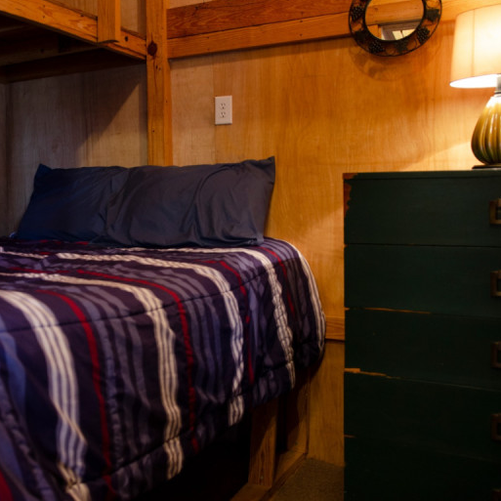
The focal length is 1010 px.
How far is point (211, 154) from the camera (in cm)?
395.5
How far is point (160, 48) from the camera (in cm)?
400.5
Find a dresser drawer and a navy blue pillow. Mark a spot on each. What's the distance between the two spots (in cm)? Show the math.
Dresser drawer: pixel (438, 278), depth ≈ 306.8 cm
Navy blue pillow: pixel (191, 206), depth ≈ 363.0 cm
Gap across the image ≈ 76.0 cm
Depth gap = 363.0 - 306.8 = 56.2 cm
Total distance = √(gap across the image² + depth gap²) = √(76.0² + 56.2²) = 94.5 cm
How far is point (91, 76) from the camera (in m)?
4.240
